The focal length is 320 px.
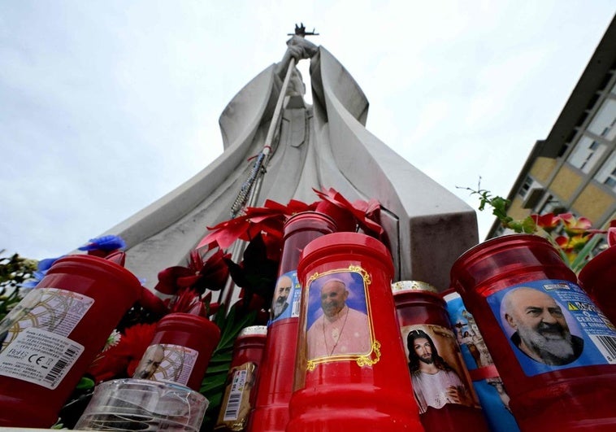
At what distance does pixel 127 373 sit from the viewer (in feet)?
1.61

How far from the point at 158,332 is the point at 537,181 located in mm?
8752

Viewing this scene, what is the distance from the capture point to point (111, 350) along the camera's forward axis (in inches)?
19.4

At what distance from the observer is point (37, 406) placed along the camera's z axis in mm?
302

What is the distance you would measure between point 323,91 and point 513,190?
7956mm

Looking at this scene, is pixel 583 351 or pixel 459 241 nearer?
pixel 583 351

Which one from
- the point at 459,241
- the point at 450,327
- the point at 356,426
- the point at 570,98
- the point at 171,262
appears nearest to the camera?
the point at 356,426

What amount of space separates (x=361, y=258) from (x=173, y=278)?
0.42m

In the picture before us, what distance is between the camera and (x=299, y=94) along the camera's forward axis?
7.87 ft

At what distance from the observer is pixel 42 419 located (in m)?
0.30

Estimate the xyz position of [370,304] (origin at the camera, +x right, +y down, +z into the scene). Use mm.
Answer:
(59, 85, 310)

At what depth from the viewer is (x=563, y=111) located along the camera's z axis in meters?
6.42

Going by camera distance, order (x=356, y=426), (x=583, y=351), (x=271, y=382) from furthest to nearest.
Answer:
(x=271, y=382) > (x=583, y=351) > (x=356, y=426)

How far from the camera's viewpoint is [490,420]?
373mm

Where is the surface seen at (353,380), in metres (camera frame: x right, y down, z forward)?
(0.04, 0.13, 0.25)

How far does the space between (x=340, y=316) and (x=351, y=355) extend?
37mm

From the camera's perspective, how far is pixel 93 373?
484 millimetres

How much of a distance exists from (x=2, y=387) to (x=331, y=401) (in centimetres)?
30

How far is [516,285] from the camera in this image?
0.32m

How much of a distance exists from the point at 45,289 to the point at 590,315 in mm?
562

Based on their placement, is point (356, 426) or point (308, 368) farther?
point (308, 368)

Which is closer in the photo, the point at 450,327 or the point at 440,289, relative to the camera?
the point at 450,327

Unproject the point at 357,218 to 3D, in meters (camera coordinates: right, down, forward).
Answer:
(0.09, 0.00, 0.57)
